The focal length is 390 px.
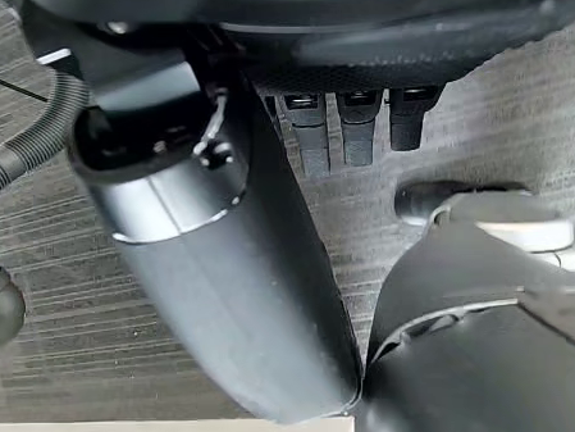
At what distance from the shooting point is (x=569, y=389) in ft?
0.242

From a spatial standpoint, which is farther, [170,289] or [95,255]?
[95,255]

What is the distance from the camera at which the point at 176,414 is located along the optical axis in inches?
30.19

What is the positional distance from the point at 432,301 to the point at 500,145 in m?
0.506

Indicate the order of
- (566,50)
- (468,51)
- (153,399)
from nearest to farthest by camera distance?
1. (468,51)
2. (566,50)
3. (153,399)

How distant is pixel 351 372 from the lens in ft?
0.296

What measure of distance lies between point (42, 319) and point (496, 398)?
982 millimetres

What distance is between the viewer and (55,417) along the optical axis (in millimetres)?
885

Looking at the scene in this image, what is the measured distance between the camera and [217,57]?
64mm

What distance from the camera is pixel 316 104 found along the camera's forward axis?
0.405 ft

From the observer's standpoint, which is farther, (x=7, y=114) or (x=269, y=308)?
(x=7, y=114)

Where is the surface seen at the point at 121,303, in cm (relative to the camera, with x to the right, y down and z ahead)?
(-32.1, 16.8, 78.6)

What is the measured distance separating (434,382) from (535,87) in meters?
0.556

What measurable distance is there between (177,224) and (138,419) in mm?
885

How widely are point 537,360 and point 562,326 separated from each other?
1.0 centimetres

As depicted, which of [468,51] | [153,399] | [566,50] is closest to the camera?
[468,51]

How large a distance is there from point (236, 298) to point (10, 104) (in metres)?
0.953

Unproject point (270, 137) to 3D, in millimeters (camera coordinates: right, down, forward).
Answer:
(-3, -14, 70)

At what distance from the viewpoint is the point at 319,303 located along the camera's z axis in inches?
3.10

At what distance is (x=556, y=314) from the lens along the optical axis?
0.087 m

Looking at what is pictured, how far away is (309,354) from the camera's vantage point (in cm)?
7.9

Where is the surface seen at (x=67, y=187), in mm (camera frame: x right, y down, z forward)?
(-436, -57, 808)

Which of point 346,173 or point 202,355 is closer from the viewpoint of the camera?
point 202,355
